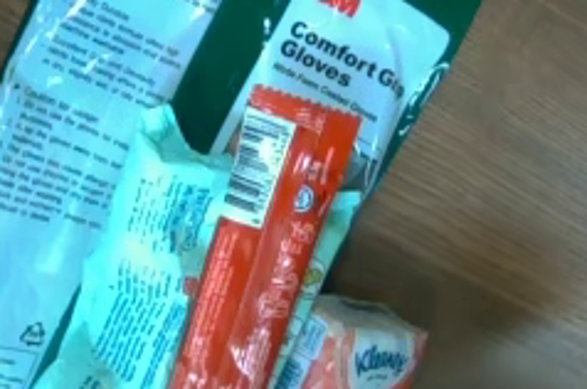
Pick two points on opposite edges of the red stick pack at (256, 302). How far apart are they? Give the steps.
True size ≈ 2.7 cm
Opposite edges: (201, 283), (289, 314)
Size in pixels = √((289 - 201)² + (314 - 283)²) = 93 px
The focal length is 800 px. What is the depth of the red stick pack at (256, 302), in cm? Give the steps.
Depth = focal length × true size / size in pixels = 800 × 2.7 / 93 = 23.2 cm
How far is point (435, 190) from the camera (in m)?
0.300
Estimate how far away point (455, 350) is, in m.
0.312
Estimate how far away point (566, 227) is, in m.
0.318
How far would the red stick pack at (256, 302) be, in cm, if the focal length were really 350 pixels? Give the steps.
Depth = focal length × true size / size in pixels = 350 × 2.7 / 93 = 10.2 cm
